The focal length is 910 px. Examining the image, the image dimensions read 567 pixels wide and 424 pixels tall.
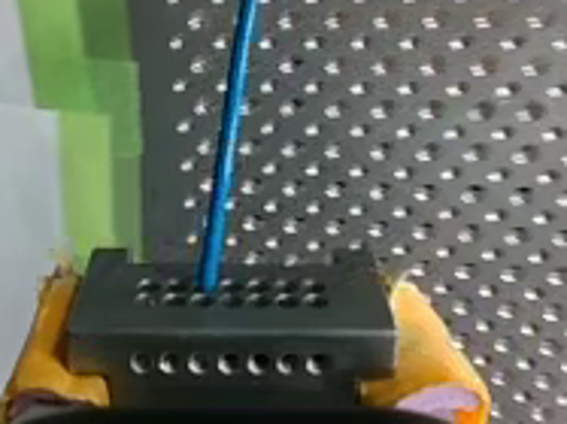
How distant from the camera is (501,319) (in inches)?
17.41

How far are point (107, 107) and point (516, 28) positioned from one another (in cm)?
18.2

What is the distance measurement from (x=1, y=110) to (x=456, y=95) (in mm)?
211

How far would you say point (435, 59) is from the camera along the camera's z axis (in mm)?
388

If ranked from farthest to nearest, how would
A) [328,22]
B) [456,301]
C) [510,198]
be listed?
[456,301] → [510,198] → [328,22]

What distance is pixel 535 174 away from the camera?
0.404 m

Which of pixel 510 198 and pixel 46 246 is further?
pixel 46 246

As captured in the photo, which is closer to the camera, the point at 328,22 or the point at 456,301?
the point at 328,22

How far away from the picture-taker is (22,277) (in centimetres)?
47.7

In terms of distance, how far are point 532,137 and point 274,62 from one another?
0.114 m

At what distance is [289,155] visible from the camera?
1.367ft

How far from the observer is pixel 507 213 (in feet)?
1.361

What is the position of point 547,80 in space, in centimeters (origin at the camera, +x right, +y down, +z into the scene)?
(10.8, -5.4, 38.3)

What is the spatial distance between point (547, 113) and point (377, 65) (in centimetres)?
7.3

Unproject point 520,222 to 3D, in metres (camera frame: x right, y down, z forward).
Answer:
(0.105, 0.005, 0.416)

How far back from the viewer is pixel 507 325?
17.46 inches

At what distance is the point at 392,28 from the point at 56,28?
0.149 meters

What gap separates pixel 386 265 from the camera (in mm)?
438

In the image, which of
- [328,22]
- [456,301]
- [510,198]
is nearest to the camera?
[328,22]

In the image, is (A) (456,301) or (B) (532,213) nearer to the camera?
(B) (532,213)

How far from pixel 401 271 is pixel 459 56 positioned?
0.109 m

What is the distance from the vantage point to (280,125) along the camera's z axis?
413 millimetres

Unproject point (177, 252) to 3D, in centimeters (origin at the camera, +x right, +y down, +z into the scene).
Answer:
(-5.3, 2.0, 45.1)
